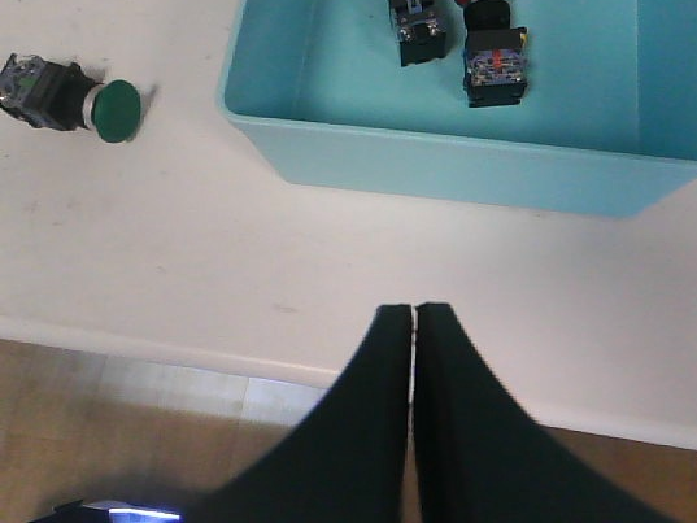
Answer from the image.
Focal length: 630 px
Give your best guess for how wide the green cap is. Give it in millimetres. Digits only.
29
